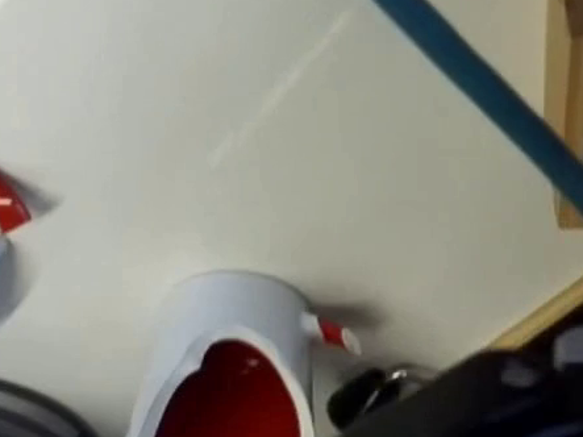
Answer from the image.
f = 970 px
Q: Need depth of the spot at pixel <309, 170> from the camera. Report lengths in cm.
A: I'd say 41.6 centimeters.
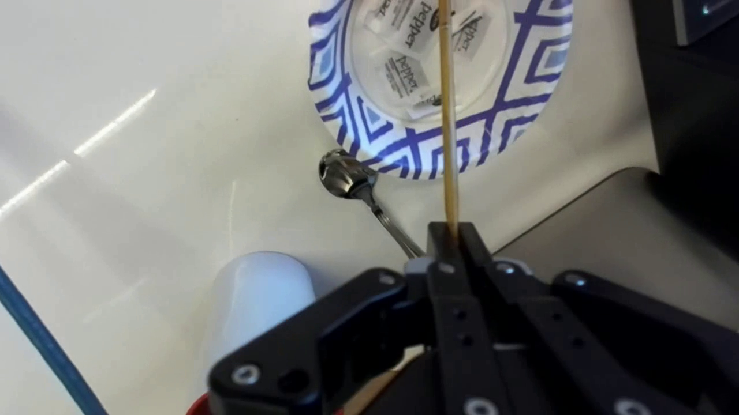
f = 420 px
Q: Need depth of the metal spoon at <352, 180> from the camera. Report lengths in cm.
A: I'd say 28.0 centimeters.
